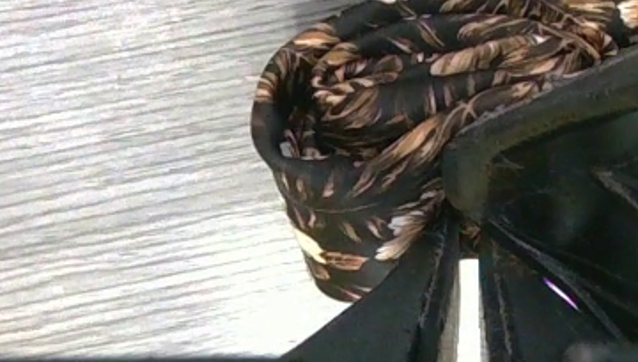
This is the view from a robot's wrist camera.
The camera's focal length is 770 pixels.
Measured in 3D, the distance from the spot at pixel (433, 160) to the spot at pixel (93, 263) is 3.4in.
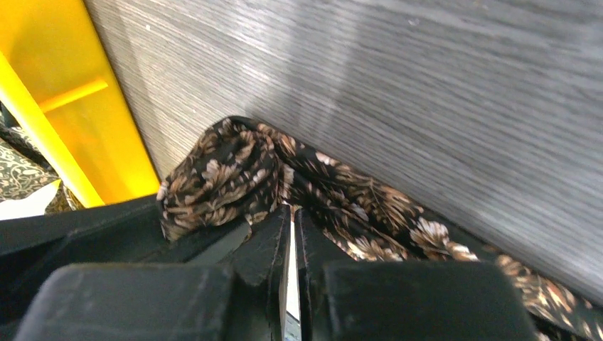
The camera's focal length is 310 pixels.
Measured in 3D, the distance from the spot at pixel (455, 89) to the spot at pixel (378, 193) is 1.7in.
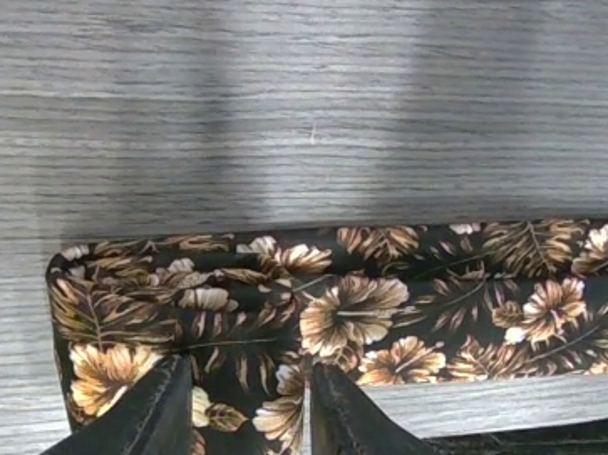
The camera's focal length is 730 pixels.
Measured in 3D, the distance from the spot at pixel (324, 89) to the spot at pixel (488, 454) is 3.3in.
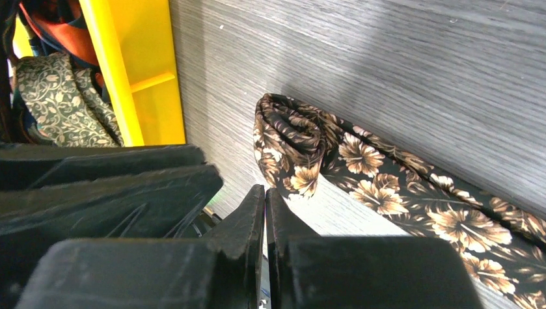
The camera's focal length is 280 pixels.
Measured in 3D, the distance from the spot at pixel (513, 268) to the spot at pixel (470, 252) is 0.6in.
